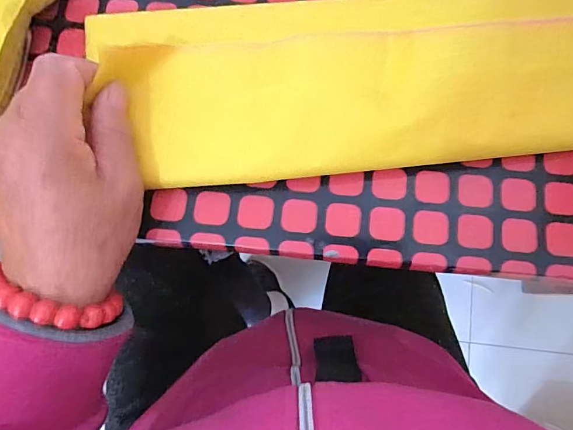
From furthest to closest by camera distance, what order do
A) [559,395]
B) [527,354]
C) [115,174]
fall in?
[527,354] > [559,395] > [115,174]

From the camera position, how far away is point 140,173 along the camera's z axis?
234 mm

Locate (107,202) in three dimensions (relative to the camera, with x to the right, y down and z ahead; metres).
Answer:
(-0.087, -0.006, 0.210)

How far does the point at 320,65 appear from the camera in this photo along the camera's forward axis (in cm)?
23.5

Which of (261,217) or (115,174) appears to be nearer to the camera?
(115,174)

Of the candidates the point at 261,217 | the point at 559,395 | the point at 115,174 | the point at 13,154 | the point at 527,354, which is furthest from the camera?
the point at 527,354

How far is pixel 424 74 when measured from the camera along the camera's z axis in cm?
22.5

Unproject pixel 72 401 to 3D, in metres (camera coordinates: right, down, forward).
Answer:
(-0.110, 0.097, 0.228)

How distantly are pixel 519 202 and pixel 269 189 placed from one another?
149mm

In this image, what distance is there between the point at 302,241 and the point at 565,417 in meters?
0.900

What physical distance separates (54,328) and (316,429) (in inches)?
5.25

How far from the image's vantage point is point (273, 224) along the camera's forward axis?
0.242 metres

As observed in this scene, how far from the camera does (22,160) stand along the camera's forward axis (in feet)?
0.631

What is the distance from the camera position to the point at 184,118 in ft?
0.782

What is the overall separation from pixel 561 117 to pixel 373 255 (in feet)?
0.442

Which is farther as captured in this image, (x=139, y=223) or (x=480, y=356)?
(x=480, y=356)

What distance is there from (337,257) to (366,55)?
0.120 m

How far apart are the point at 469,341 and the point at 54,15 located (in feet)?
3.136

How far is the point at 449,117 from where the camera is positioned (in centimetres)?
21.7

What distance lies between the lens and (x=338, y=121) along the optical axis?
0.737 ft

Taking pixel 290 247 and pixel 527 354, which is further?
pixel 527 354

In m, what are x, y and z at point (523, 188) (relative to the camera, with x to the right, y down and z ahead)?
(0.142, -0.016, 0.229)

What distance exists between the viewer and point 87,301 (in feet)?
0.710
